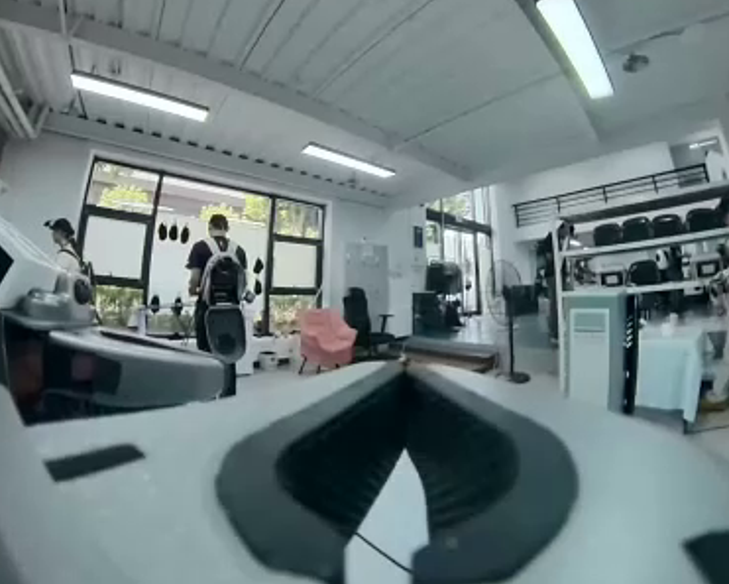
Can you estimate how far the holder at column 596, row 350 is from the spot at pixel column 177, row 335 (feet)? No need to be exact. 15
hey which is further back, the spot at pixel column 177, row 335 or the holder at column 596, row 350 spot at pixel column 177, row 335
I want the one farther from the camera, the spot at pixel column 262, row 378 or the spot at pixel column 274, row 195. spot at pixel column 274, row 195
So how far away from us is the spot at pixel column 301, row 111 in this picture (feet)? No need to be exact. 8
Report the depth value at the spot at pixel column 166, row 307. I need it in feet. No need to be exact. 12
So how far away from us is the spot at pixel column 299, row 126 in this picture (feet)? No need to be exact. 10
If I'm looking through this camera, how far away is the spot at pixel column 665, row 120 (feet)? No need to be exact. 6
